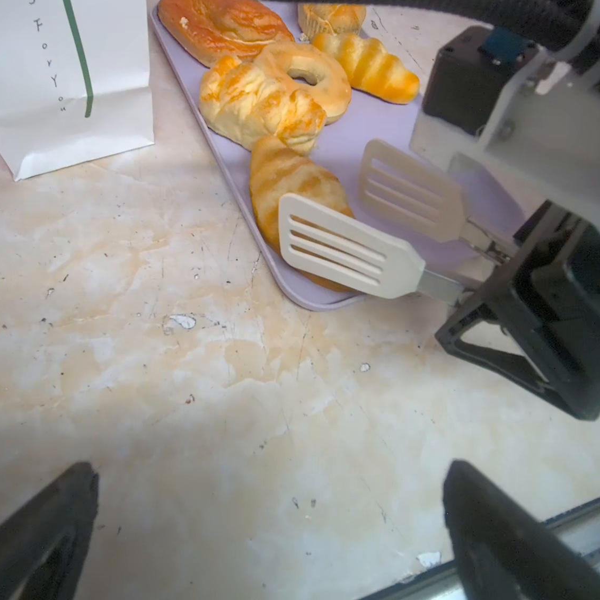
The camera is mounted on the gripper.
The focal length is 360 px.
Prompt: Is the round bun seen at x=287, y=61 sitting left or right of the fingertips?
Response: right

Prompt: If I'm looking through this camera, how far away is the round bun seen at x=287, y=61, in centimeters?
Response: about 36.6 cm

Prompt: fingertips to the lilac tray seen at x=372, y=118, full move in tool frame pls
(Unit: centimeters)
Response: right: 11.8 cm / up: 5.9 cm / forward: 35.8 cm

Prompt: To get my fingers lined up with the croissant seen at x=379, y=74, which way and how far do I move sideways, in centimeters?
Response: right: 12.7 cm

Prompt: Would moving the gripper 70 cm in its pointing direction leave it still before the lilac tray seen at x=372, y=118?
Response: no

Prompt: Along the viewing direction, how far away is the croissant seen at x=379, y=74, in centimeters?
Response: about 39.4 cm

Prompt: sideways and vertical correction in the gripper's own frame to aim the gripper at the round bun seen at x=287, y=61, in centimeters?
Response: right: 2.4 cm / up: 11.0 cm

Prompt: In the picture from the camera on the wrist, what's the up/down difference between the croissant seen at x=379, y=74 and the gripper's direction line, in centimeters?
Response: up: 10.0 cm

